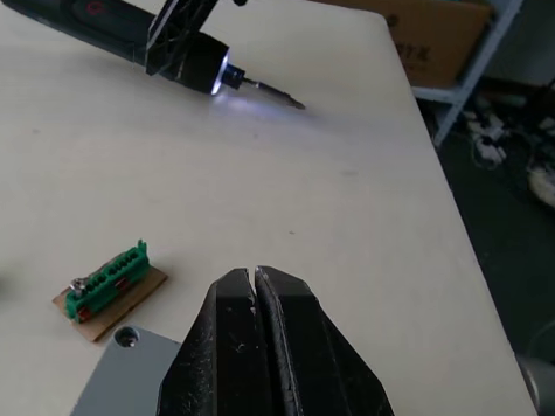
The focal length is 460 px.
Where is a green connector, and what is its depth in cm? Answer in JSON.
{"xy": [94, 292], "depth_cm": 20.9}
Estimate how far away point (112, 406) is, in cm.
13.4
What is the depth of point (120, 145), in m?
0.303
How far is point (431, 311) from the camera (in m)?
0.251
